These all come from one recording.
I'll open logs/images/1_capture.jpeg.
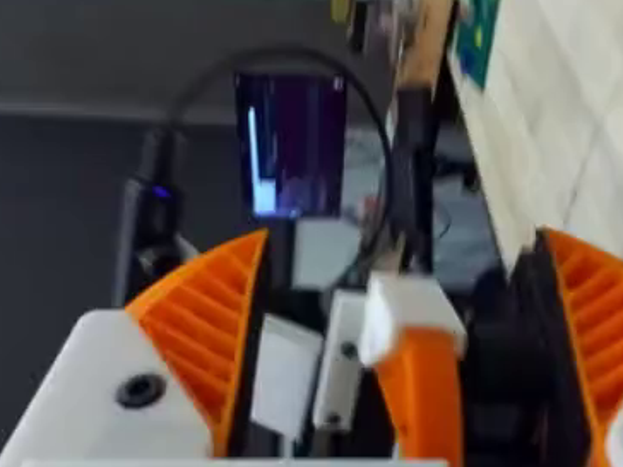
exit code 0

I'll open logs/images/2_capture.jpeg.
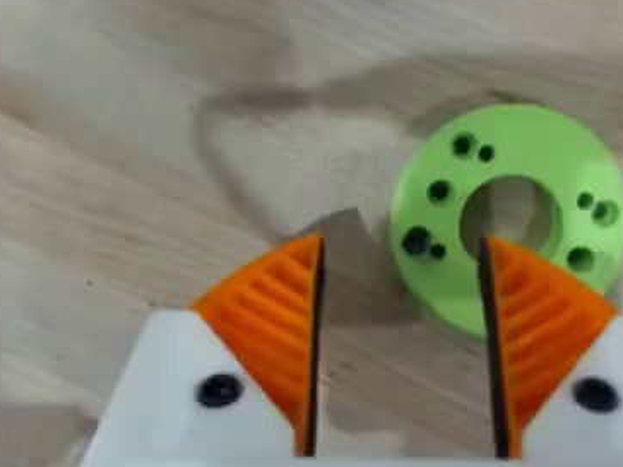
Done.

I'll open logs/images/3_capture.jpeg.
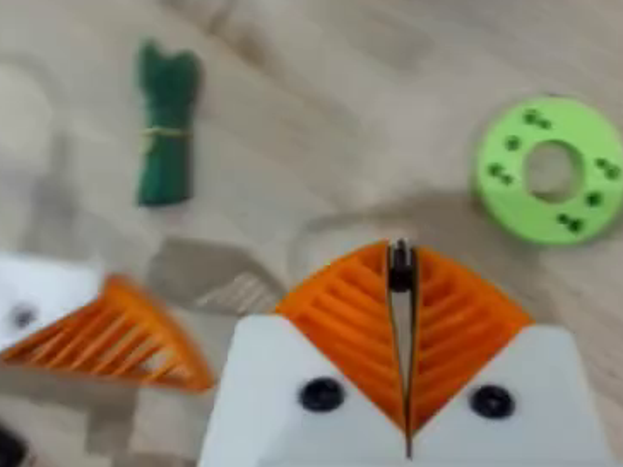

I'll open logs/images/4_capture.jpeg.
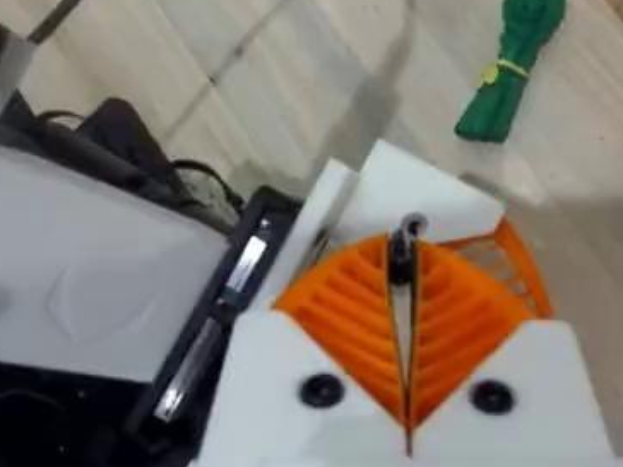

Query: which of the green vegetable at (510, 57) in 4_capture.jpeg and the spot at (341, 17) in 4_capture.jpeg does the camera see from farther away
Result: the spot at (341, 17) in 4_capture.jpeg
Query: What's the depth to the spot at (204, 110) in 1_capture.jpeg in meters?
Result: approx. 4.46 m
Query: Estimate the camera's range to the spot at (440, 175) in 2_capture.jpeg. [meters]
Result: approx. 0.22 m
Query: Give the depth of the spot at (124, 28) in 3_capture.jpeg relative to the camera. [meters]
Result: approx. 0.41 m
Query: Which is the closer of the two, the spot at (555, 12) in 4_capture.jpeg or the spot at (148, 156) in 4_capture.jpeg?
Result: the spot at (555, 12) in 4_capture.jpeg
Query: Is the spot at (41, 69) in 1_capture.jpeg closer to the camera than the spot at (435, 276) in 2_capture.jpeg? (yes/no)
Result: no
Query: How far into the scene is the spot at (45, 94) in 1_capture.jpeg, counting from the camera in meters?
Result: approx. 4.31 m
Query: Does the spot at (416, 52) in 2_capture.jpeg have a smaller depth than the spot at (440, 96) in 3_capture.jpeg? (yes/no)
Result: yes
